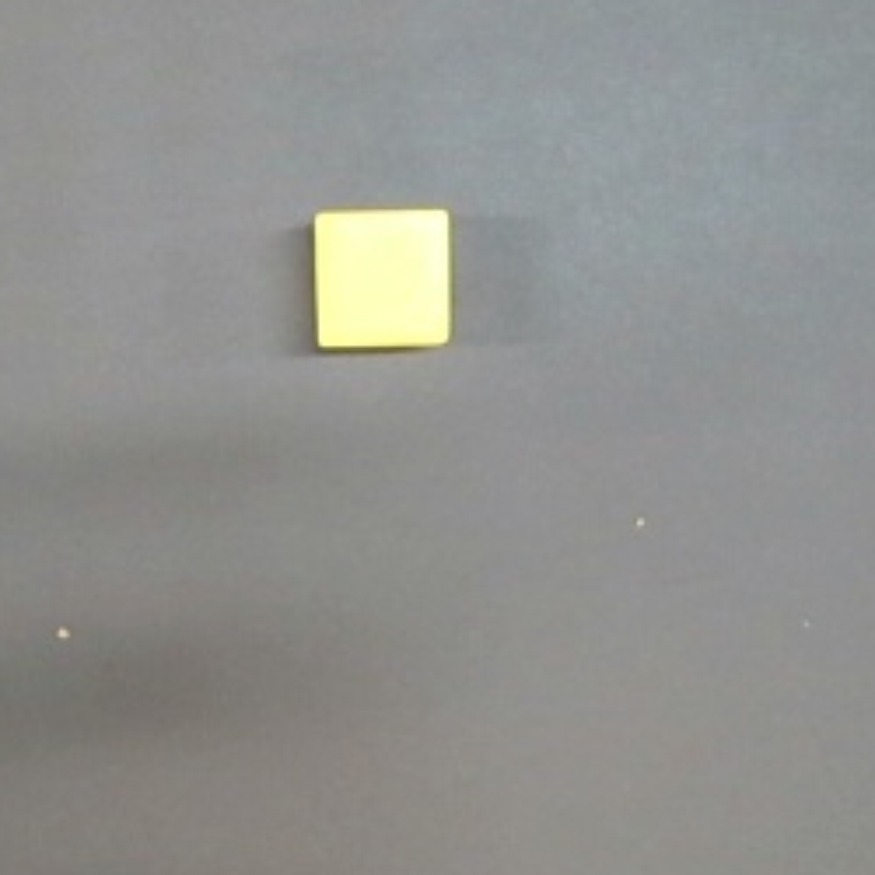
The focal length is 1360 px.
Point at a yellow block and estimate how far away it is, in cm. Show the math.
Pixel: (383, 260)
Opposite edges: (383, 211), (383, 348)
Apparent size = 348 - 211 = 137 px
Real size: about 5.0 cm
Distance from the camera = focal length * real size / apparent size = 1360 * 5.0 / 137 = 49.6 cm
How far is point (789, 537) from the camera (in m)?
0.56
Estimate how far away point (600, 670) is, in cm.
56.9
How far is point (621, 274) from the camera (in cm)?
54.2
